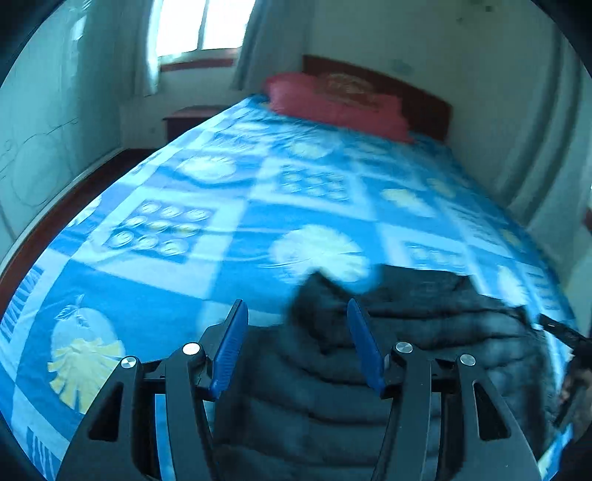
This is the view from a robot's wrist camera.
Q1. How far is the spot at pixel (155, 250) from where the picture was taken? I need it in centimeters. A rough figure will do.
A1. about 27 cm

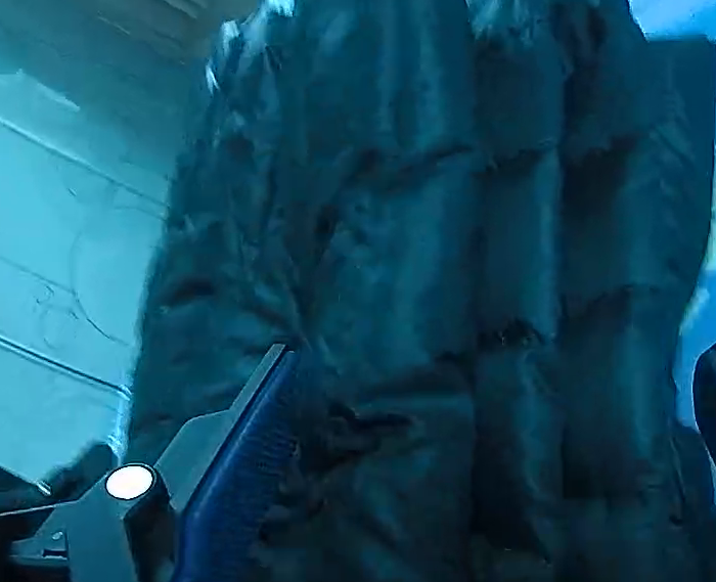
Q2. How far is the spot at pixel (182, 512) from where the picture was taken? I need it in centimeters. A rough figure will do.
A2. about 8 cm

